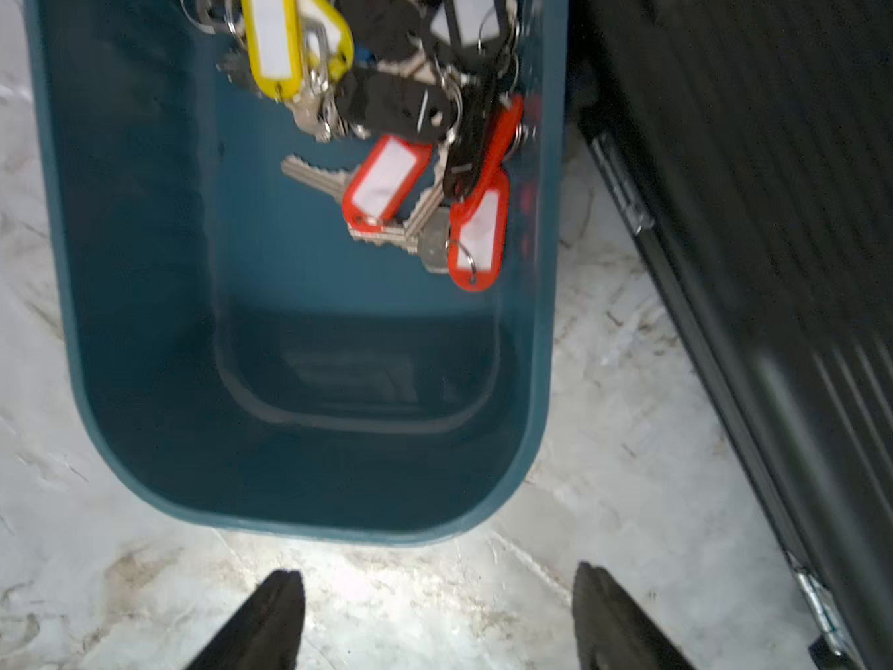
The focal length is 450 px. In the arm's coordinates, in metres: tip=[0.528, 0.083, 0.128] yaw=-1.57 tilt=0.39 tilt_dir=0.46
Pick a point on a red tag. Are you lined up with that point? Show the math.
Red tag: at (385, 179)
Spot straight below the gripper: (471, 488)
Gap right in the image ≈ -0.044 m
Gap up in the image ≈ 0.102 m
Image right, in the arm's axes = (cos(yaw), sin(yaw)) = (cos(-1.57), sin(-1.57)) = (0.001, -1.000)
Image up, in the arm's axes = (-sin(yaw), cos(yaw)) = (1.000, 0.001)
Move = gap right × image right + gap up × image up = -0.044 × (0.001, -1.000) + 0.102 × (1.000, 0.001) = (0.102, 0.044) m
Target = tip + move = (0.528, 0.083) + (0.102, 0.044) = (0.630, 0.127) m
Distance to move = √(0.102² + 0.044²) = 0.111 m
Lined up (within 0.02 m)? 0.111 ≥ 0.02, so no
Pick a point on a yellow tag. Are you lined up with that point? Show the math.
Yellow tag: at (271, 20)
Spot straight below the gripper: (471, 488)
Gap right in the image ≈ -0.085 m
Gap up in the image ≈ 0.156 m
Image right, in the arm's axes = (cos(yaw), sin(yaw)) = (cos(-1.57), sin(-1.57)) = (0.001, -1.000)
Image up, in the arm's axes = (-sin(yaw), cos(yaw)) = (1.000, 0.001)
Move = gap right × image right + gap up × image up = -0.085 × (0.001, -1.000) + 0.156 × (1.000, 0.001) = (0.156, 0.085) m
Target = tip + move = (0.528, 0.083) + (0.156, 0.085) = (0.684, 0.168) m
Distance to move = √(0.156² + 0.085²) = 0.178 m
Lined up (within 0.02 m)? 0.178 ≥ 0.02, so no
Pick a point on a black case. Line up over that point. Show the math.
Black case: at (845, 217)
Spot straight below the gripper: (471, 488)
Gap right in the image ≈ 0.097 m
Gap up in the image ≈ 0.078 m
Image right, in the arm's axes = (cos(yaw), sin(yaw)) = (cos(-1.57), sin(-1.57)) = (0.001, -1.000)
Image up, in the arm's axes = (-sin(yaw), cos(yaw)) = (1.000, 0.001)
Move = gap right × image right + gap up × image up = 0.097 × (0.001, -1.000) + 0.078 × (1.000, 0.001) = (0.078, -0.097) m
Target = tip + move = (0.528, 0.083) + (0.078, -0.097) = (0.606, -0.014) m
Distance to move = √(0.078² + (-0.097)²) = 0.124 m
Lined up before the move (within 0.02 m)? 0.124 ≥ 0.02, so no
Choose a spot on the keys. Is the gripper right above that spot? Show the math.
Keys: at (399, 114)
Spot straight below the gripper: (471, 488)
Gap right in the image ≈ -0.037 m
Gap up in the image ≈ 0.125 m
Image right, in the arm's axes = (cos(yaw), sin(yaw)) = (cos(-1.57), sin(-1.57)) = (0.001, -1.000)
Image up, in the arm's axes = (-sin(yaw), cos(yaw)) = (1.000, 0.001)
Move = gap right × image right + gap up × image up = -0.037 × (0.001, -1.000) + 0.125 × (1.000, 0.001) = (0.125, 0.037) m
Target = tip + move = (0.528, 0.083) + (0.125, 0.037) = (0.653, 0.120) m
Distance to move = √(0.125² + 0.037²) = 0.130 m
Lined up (within 0.02 m)? 0.130 ≥ 0.02, so no
